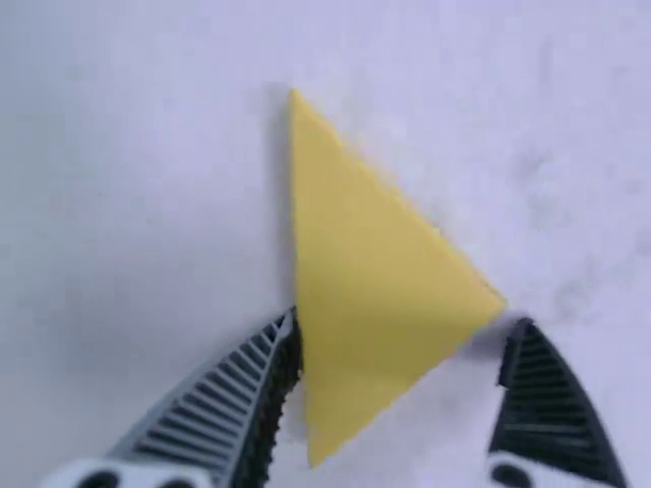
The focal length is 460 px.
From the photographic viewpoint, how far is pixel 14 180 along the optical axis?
4.33 inches

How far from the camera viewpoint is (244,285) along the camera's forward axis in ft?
0.374

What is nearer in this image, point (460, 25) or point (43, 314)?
point (460, 25)

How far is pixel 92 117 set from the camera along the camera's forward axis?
104 millimetres

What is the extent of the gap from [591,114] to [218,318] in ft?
0.318

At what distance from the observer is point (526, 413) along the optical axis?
0.089 m

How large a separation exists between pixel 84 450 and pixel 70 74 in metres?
0.105

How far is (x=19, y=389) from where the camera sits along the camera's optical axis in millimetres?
131

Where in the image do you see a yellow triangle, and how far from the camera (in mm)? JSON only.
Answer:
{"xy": [376, 285], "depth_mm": 110}

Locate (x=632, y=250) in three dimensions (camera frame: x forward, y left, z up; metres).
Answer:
(0.104, -0.069, -0.001)

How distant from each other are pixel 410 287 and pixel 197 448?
57 millimetres

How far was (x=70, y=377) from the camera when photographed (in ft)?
0.419

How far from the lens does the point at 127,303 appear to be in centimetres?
11.8

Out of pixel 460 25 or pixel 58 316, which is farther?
pixel 58 316

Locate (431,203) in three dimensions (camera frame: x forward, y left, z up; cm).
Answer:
(10.4, -2.4, 0.9)

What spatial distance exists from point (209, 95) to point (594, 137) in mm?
82

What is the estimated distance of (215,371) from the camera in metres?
0.096
